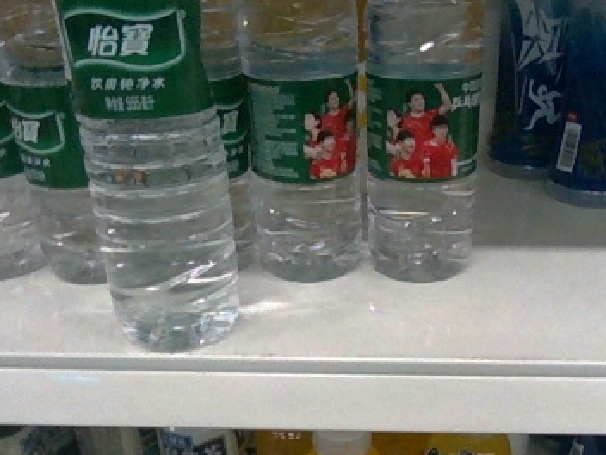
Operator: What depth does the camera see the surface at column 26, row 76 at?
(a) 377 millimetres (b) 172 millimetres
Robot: a
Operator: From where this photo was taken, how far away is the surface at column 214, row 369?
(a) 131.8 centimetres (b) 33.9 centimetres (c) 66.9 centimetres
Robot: b
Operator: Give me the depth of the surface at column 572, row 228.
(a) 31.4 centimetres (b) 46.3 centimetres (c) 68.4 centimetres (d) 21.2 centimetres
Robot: b
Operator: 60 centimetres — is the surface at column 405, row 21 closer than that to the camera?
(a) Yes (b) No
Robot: a
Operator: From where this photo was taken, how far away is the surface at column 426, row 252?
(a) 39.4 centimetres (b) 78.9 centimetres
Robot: a
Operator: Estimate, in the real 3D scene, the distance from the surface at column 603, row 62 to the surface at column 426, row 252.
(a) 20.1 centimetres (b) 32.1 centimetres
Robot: a
